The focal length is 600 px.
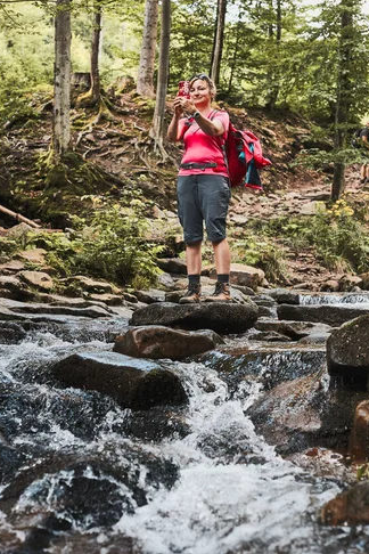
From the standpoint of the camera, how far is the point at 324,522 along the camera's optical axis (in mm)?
2313

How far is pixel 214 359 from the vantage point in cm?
489

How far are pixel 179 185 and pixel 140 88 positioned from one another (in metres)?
15.0

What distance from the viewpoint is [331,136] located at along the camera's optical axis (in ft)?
61.7

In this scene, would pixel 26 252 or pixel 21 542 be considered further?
pixel 26 252

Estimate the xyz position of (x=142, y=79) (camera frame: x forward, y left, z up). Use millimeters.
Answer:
(20053, 1383, 6572)

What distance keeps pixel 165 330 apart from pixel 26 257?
486 cm

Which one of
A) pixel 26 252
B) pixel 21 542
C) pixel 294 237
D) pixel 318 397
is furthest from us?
pixel 294 237

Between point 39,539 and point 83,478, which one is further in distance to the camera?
point 83,478

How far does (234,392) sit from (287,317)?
3011 millimetres

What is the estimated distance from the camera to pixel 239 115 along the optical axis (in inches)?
878

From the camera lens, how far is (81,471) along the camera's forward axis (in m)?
2.89

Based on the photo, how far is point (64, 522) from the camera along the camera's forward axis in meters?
2.55

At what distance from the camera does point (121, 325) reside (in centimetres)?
673

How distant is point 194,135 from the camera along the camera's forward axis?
588 cm

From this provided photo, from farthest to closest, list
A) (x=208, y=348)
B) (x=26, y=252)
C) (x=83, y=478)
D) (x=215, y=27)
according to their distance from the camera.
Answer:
(x=215, y=27) > (x=26, y=252) > (x=208, y=348) > (x=83, y=478)

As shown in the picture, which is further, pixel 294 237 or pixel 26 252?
pixel 294 237

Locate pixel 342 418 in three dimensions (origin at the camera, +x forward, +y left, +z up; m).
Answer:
(3.64, -0.96, -0.86)

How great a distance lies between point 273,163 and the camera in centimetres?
2044

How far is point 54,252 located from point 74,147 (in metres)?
6.98

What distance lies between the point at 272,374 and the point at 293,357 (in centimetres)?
21

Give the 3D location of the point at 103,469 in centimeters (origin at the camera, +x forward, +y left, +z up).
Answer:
(294, 40, -95)

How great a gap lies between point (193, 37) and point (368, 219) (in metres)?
10.3
